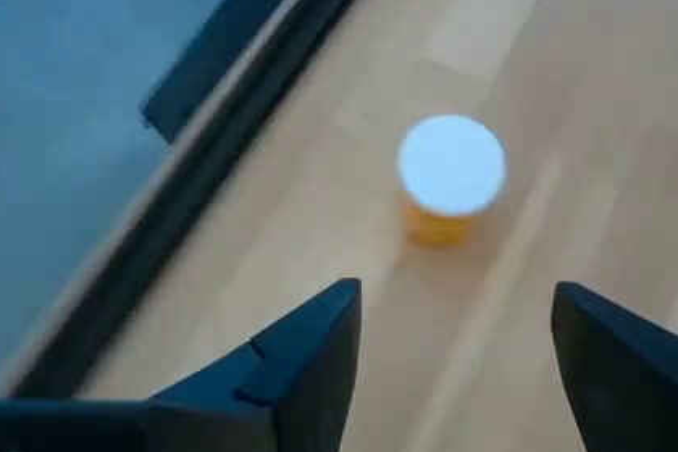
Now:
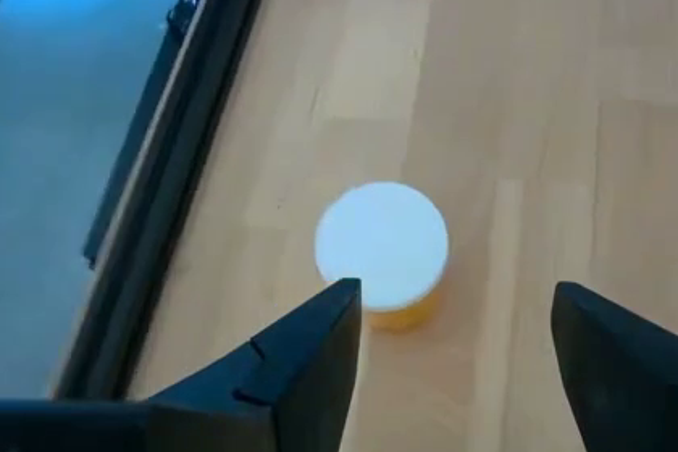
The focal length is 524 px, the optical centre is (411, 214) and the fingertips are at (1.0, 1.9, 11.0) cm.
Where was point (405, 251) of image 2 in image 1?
[468, 172]
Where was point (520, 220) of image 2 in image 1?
[554, 193]
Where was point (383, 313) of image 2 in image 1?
[431, 216]
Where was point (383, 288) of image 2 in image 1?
[442, 195]
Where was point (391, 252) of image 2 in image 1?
[456, 170]
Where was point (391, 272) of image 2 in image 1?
[451, 185]
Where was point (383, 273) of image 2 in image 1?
[444, 185]
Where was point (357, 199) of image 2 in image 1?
[438, 126]
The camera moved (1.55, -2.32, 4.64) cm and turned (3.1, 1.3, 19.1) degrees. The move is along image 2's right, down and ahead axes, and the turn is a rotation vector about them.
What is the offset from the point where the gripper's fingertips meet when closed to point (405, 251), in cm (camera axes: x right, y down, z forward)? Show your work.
Same point in image 1: (468, 172)
Lens distortion: small
Corrected for the turn = (468, 172) rotated by (-3.1, -1.3, -19.1) degrees = (444, 186)
Parallax in y = 186 − 251 = -65 px
Pixels from centre = 186 − 214 = -28 px
Depth = (focal length × move down − pixels from centre × move ahead) ÷ parallax = (524 × (-2.32) − (-28) × 4.64) ÷ (-65) = (-1215.68 − (-129.92)) ÷ (-65) = -1085.76 ÷ (-65) = 16.7 cm
Right of the camera = (x − centre x) × depth ÷ focal length = (405 − 411) × 16.7 ÷ 524 = -0.2 cm
Down from the camera = (y − centre y) × depth ÷ focal length = (251 − 214) × 16.7 ÷ 524 = 1.2 cm
Offset = (right, down, depth) − fingertips = (-0.2, 1.2, 16.7) − (1.0, 1.9, 11.0) = (-1.2, -0.7, 5.7) cm
Would the fingertips close on that exact spot? no
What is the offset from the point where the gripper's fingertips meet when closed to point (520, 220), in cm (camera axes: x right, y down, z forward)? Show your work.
Same point in image 1: (554, 193)
Lens distortion: small
Corrected for the turn = (554, 193) rotated by (-3.1, -1.3, -19.1) degrees = (531, 178)
Parallax in y = 178 − 220 = -42 px
Pixels from centre = 178 − 214 = -36 px
Depth = (focal length × move down − pixels from centre × move ahead) ÷ parallax = (524 × (-2.32) − (-36) × 4.64) ÷ (-42) = (-1215.68 − (-167.04)) ÷ (-42) = -1048.64 ÷ (-42) = 25.0 cm
Right of the camera = (x − centre x) × depth ÷ focal length = (520 − 411) × 25.0 ÷ 524 = 5.2 cm
Down from the camera = (y − centre y) × depth ÷ focal length = (220 − 214) × 25.0 ÷ 524 = 0.3 cm
Offset = (right, down, depth) − fingertips = (5.2, 0.3, 25.0) − (1.0, 1.9, 11.0) = (4.2, -1.6, 14.0) cm
Would the fingertips close on that exact spot? no
